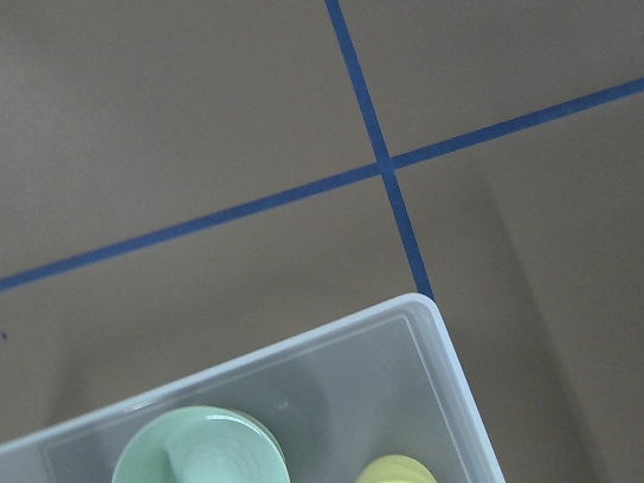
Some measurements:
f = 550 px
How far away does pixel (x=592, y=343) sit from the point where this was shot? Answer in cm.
37.8cm
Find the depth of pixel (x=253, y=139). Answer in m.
0.419m
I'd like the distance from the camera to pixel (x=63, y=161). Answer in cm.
43.5cm
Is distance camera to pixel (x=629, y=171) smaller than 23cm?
No
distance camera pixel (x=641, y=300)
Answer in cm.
37.7cm
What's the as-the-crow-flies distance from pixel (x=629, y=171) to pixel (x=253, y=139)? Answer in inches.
10.7in
